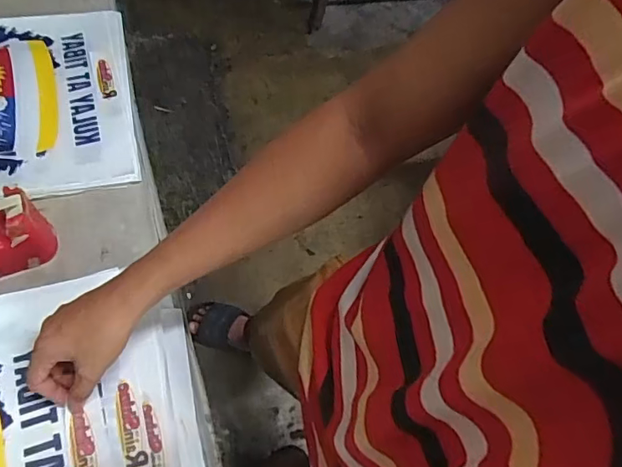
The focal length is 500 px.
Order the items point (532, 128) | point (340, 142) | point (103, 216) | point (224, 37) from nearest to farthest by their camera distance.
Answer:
1. point (532, 128)
2. point (340, 142)
3. point (103, 216)
4. point (224, 37)

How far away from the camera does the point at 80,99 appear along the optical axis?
0.69 m

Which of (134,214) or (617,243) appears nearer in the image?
(617,243)

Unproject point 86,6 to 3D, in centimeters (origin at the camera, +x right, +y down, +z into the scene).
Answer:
(-42.7, -43.1, 86.2)

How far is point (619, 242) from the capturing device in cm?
24.9

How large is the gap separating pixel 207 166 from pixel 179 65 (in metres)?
0.55

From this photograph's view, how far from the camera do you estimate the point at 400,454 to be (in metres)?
0.42

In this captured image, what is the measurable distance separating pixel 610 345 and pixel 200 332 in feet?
3.96

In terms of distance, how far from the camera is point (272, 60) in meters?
1.99

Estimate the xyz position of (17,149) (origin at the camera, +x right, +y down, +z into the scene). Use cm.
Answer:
(-41.0, -11.6, 64.1)

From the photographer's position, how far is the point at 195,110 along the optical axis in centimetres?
176.7

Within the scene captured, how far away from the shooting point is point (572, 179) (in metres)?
0.27

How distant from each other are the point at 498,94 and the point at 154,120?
5.136 ft

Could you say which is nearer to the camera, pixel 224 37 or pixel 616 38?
pixel 616 38

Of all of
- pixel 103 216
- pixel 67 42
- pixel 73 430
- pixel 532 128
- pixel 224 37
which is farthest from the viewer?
pixel 224 37

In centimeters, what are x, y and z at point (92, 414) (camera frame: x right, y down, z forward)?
(-22.1, 18.0, 50.1)

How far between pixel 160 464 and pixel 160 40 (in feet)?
5.99

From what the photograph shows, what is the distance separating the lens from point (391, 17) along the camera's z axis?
2025mm

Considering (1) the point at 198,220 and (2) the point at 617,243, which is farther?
(1) the point at 198,220

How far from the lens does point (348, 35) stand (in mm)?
1961

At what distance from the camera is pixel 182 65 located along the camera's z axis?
1908mm

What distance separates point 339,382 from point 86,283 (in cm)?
29.1

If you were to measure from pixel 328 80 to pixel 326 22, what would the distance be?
0.771 ft
